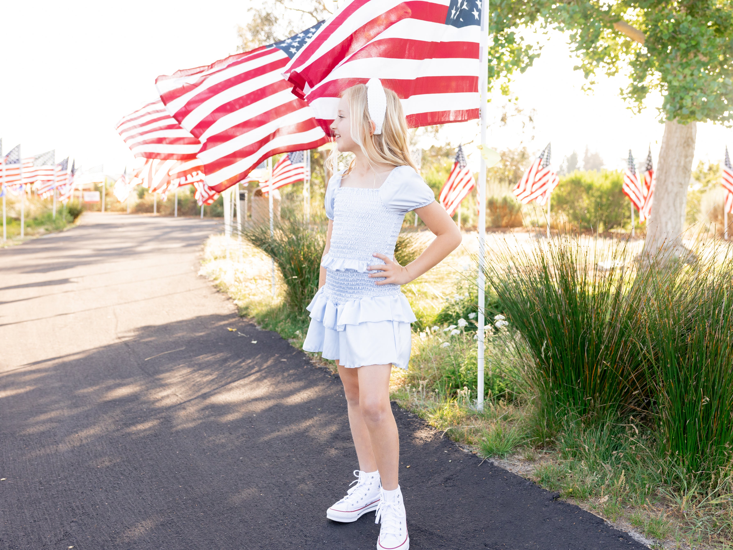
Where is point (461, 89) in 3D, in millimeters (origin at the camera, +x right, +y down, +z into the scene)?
(691, -1352, 4322)

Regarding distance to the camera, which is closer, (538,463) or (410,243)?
(538,463)

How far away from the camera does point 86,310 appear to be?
8.80 m

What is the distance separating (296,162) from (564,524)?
12.6 metres

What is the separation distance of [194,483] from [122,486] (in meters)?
0.39

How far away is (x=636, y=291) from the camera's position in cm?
332

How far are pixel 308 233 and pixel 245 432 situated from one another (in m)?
3.80

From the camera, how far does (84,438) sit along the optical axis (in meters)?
3.99

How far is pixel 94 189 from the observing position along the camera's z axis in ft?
203

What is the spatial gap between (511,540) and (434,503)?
19.2 inches

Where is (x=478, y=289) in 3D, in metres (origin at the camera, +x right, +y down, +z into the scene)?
(1.10, 0.14, 5.83)

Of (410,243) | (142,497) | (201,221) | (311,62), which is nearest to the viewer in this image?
(142,497)

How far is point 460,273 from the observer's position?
16.5 feet

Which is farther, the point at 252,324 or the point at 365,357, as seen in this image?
the point at 252,324

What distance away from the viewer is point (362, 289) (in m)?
2.65

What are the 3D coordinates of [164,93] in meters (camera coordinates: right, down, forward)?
(-1.96, -1.76, 5.76)

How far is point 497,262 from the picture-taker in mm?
4033

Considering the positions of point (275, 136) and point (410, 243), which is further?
point (410, 243)

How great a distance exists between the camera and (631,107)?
11.0 m

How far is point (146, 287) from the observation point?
36.4 ft

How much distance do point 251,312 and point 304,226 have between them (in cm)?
143

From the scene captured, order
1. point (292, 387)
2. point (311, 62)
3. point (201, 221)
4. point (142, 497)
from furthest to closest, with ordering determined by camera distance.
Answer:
point (201, 221) → point (292, 387) → point (311, 62) → point (142, 497)

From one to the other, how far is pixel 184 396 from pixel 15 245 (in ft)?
60.0
